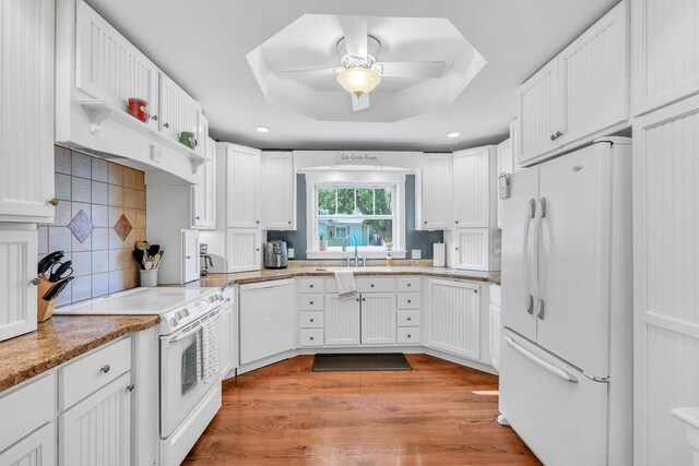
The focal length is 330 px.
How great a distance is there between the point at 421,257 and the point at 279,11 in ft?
10.3

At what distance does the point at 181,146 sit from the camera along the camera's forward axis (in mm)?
2293

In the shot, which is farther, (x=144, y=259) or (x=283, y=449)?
(x=144, y=259)

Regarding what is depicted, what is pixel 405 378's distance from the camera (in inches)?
117

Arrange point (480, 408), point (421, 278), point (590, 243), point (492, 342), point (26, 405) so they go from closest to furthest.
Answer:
point (26, 405) → point (590, 243) → point (480, 408) → point (492, 342) → point (421, 278)

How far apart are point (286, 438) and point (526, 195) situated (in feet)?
6.82

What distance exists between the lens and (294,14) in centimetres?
165

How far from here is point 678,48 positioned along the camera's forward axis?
1225 millimetres

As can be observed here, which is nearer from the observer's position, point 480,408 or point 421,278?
point 480,408

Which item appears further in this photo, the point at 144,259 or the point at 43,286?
the point at 144,259

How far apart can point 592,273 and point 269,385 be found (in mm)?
2470

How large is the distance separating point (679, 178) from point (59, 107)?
2.46 m

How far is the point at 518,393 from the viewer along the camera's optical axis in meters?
2.05

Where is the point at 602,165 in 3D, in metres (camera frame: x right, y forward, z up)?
(1.08, 1.43, 0.29)

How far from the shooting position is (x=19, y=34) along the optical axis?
50.0 inches

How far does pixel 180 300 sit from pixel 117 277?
66 cm

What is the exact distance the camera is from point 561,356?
1.66 meters

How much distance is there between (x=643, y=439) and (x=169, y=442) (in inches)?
83.8

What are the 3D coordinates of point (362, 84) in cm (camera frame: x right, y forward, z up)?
(8, 203, 90)

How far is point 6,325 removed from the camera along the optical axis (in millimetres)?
1276

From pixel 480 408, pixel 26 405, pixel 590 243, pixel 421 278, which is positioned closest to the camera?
pixel 26 405

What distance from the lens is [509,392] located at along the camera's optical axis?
2.16 meters

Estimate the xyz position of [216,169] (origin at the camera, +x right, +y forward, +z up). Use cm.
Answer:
(-132, 333, 63)
